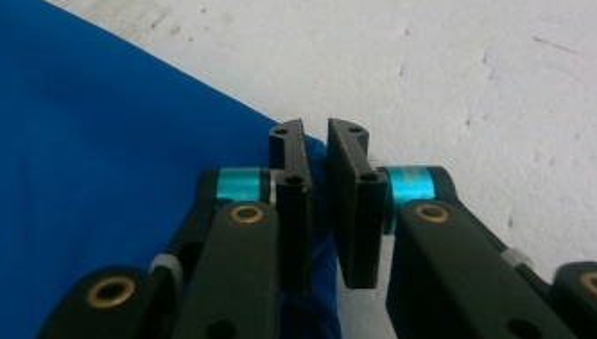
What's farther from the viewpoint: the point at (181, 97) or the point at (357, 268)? As for the point at (181, 97) and the point at (357, 268), the farther away is the point at (181, 97).
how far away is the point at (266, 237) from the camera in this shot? The range from the camera to the point at (266, 237) is 6.5 centimeters.
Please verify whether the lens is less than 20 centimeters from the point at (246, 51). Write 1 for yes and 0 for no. 1
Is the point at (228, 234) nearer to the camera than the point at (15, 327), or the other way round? From the camera's viewpoint, the closer of the point at (15, 327) and the point at (228, 234) is the point at (228, 234).
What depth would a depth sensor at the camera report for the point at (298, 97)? The distance from the camera to the point at (298, 97) comes out to 13.6 centimeters.
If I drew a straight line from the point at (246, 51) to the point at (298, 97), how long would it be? A string stretched from the point at (246, 51) to the point at (298, 97) would measure 3.0 centimeters.
